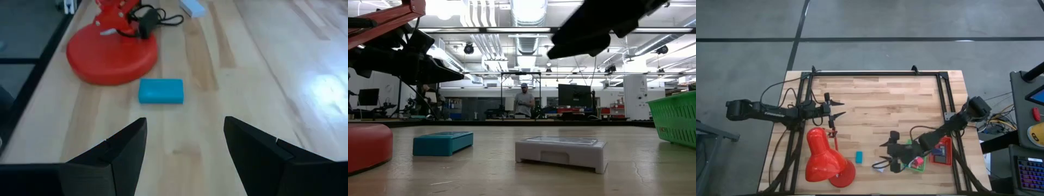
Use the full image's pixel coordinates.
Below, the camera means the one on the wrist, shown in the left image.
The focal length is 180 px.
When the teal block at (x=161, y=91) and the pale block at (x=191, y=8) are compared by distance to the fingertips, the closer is the teal block.
